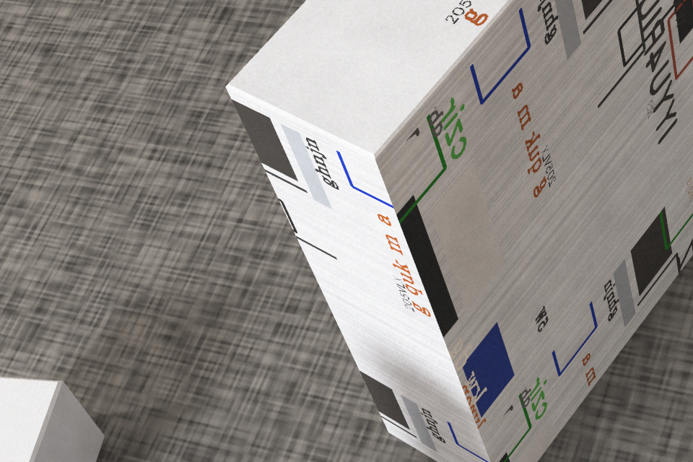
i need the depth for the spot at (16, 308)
73.0 cm
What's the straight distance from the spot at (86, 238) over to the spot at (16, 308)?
4.5 cm
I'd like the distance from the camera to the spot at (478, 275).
52.1 cm
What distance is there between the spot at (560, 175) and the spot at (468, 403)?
8.5 cm
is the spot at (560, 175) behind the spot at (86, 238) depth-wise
no
